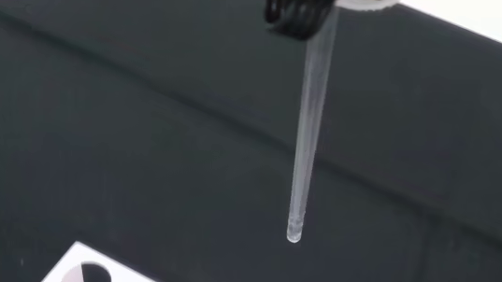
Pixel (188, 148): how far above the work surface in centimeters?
0.0
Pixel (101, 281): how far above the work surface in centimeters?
7.2
